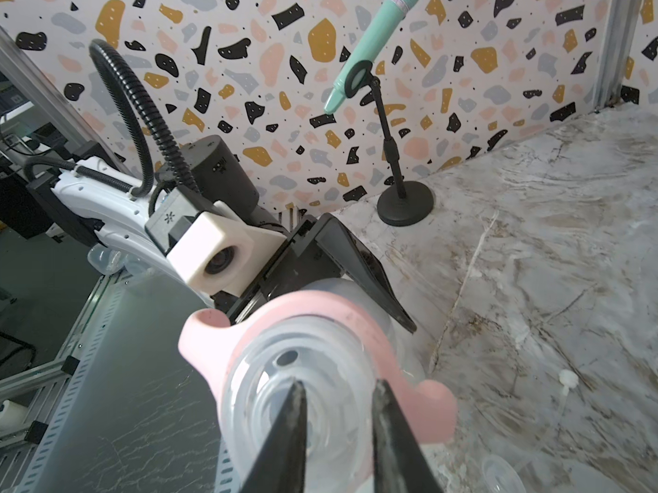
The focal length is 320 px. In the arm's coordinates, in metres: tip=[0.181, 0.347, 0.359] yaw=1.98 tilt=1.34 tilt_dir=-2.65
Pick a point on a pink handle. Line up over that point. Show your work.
Pink handle: pixel (214, 342)
Going straight down, the gripper lands at: (343, 399)
Gap right in the picture ~ -0.056 m
Gap up in the picture ~ 0.027 m
Picture right, in the arm's axes = (cos(yaw), sin(yaw)) = (cos(1.98), sin(1.98)) = (-0.398, 0.917)
Picture up, in the arm's axes = (-sin(yaw), cos(yaw)) = (-0.917, -0.398)
Move = gap right * picture right + gap up * picture up = -0.056 * (-0.398, 0.917) + 0.027 * (-0.917, -0.398) = (-0.002, -0.062) m
Goal = tip + move = (0.181, 0.347) + (-0.002, -0.062) = (0.179, 0.285) m
Length of the move = sqrt((-0.002)**2 + (-0.062)**2) = 0.062 m
Lined up already (within 0.02 m)? 0.062 >= 0.02, so no
